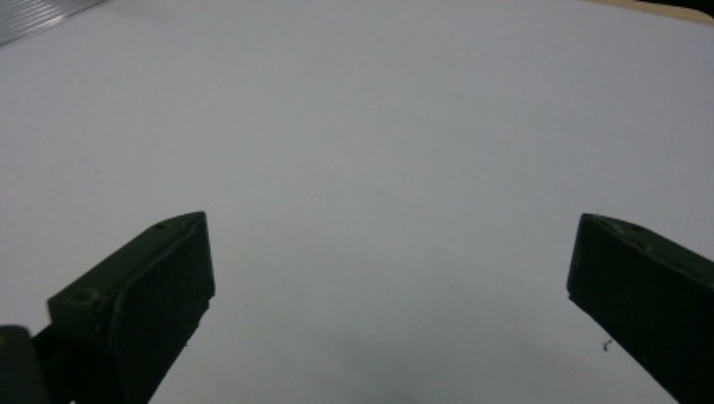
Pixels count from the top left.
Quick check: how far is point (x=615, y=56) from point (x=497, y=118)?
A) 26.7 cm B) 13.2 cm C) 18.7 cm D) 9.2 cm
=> B
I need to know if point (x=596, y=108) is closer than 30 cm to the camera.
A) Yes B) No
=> A
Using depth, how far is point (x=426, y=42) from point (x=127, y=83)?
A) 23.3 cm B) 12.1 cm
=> A
